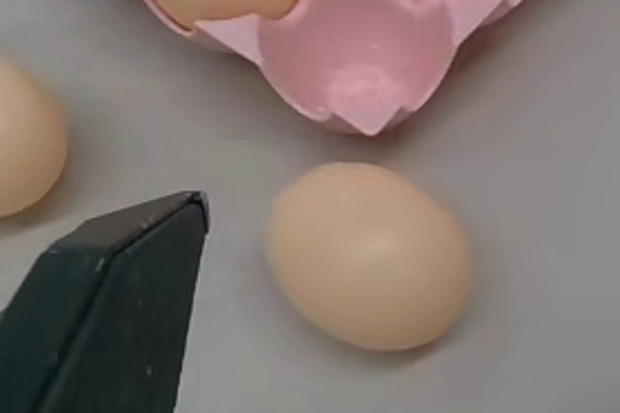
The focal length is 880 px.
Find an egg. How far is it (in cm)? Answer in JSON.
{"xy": [372, 258], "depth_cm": 18.2}
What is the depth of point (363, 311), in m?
0.18
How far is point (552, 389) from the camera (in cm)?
19.3
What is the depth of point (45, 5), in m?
0.26
